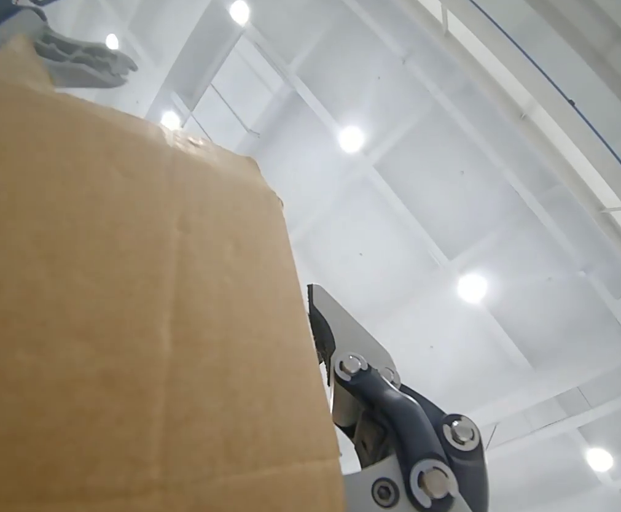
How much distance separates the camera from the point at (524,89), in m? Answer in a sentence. Along the camera's viewing axis, the point at (524,89) is 4.041 metres out.
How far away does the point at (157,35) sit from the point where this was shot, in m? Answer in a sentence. Looking through the camera, the point at (157,35) is about 7.025 metres away.
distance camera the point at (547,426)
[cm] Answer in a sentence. The point at (547,426) sits 472.4 centimetres from the camera.
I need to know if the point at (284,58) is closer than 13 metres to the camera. yes
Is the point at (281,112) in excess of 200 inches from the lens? yes
